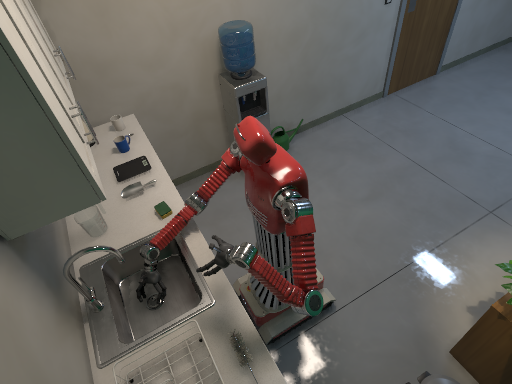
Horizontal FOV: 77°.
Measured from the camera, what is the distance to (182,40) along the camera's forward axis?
2.491m

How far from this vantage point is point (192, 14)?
2416 millimetres

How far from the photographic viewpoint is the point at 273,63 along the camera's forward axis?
3.014m

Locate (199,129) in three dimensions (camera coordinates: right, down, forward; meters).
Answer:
(-0.530, -0.586, 3.042)

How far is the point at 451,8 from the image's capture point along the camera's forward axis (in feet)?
12.236

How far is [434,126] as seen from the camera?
356.9 cm

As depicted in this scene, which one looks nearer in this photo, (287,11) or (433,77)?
(287,11)

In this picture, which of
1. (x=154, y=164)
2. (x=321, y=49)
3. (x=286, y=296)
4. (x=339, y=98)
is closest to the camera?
(x=286, y=296)

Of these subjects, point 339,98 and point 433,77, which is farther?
point 433,77

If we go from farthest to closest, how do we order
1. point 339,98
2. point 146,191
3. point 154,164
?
point 339,98, point 154,164, point 146,191

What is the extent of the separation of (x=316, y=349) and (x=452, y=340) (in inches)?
33.51

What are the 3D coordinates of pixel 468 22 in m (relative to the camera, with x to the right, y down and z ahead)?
(2.661, -2.122, 4.062)

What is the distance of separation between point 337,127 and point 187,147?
1.741 metres

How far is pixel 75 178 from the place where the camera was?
3.472 ft

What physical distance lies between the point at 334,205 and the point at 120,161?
5.911 feet

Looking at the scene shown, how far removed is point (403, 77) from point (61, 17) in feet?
12.041

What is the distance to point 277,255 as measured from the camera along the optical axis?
1750 millimetres

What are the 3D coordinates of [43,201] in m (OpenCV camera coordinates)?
(-0.688, 0.031, 1.051)

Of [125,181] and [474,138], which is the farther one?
[474,138]

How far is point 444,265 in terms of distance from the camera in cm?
239.9

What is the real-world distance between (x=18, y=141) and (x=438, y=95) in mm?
4365

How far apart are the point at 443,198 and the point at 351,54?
5.690ft

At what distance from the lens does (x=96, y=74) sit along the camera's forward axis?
2337 mm
